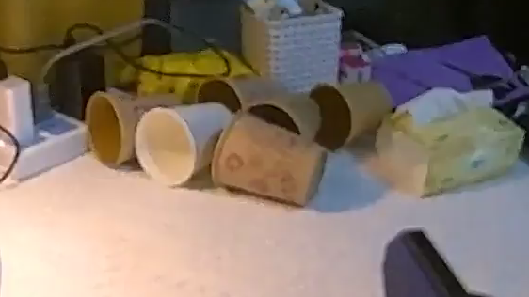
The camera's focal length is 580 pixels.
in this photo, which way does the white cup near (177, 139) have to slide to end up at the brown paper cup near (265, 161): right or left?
right
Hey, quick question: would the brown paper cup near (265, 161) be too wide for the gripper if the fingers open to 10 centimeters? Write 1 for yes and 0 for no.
0
